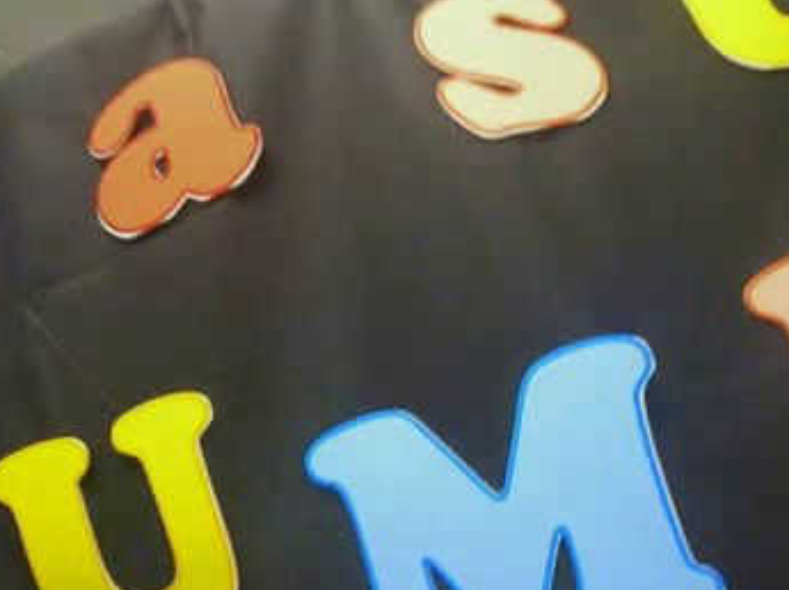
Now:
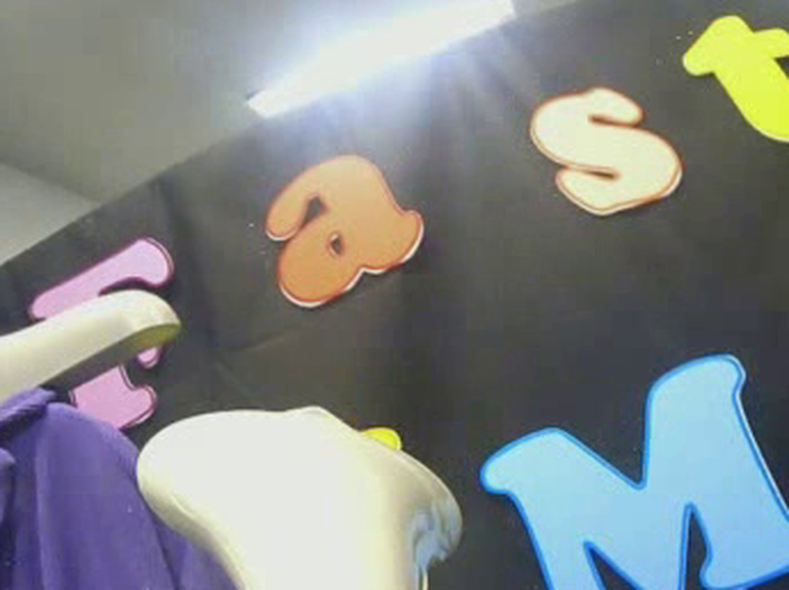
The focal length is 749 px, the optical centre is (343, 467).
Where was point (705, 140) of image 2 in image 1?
[644, 56]
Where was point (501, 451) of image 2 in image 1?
[332, 433]
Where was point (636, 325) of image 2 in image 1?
[522, 288]
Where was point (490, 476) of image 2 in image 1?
[316, 463]
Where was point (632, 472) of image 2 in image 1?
[492, 476]
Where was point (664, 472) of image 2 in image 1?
[533, 480]
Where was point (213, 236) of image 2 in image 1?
[32, 154]
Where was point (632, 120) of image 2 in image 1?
[551, 24]
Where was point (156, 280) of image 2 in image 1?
out of view
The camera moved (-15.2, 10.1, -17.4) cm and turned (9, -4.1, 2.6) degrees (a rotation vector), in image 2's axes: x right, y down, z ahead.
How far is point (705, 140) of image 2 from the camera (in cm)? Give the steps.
Match in image 1: (644, 56)
Lens distortion: too large to triangulate
Depth by eye ≈ 79.6 cm
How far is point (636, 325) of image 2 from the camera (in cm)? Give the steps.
Match in image 1: (522, 288)
Lens distortion: too large to triangulate
Depth by eye ≈ 83.2 cm
